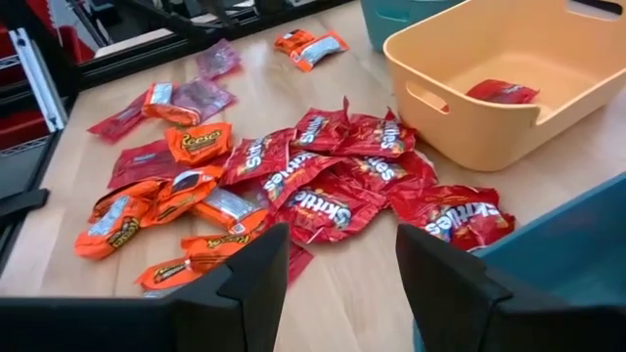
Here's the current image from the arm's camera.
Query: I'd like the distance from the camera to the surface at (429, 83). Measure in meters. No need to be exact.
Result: 0.23 meters
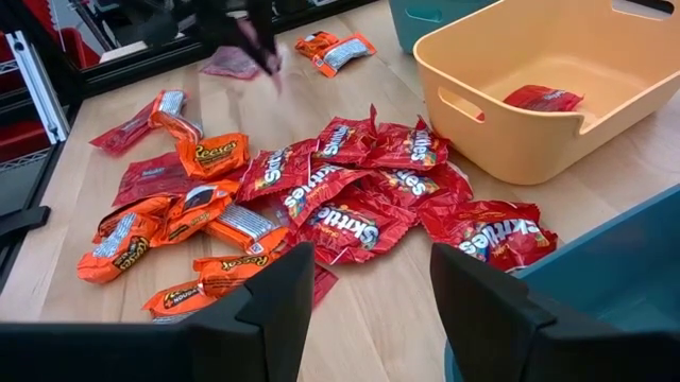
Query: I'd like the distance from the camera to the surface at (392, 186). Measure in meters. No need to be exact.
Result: 0.27 meters
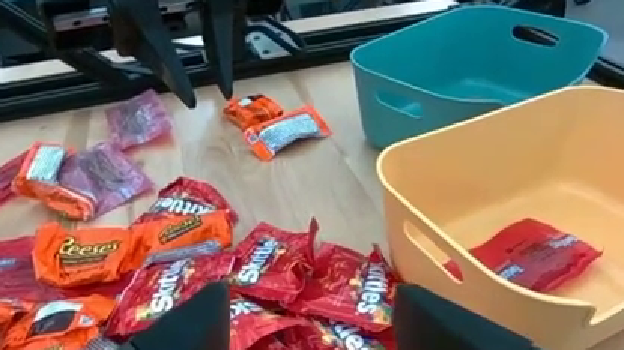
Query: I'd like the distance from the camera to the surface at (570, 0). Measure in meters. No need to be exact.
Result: 3.55 meters
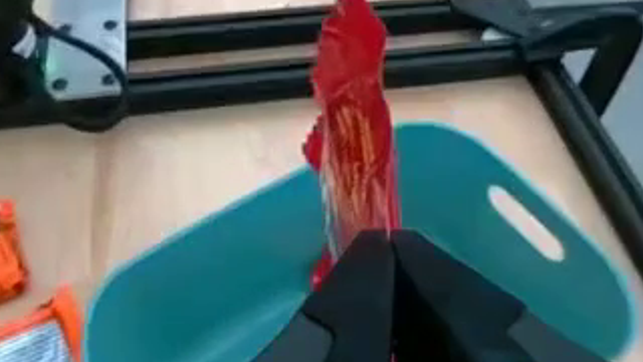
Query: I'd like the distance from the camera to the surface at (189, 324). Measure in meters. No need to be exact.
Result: 0.32 meters
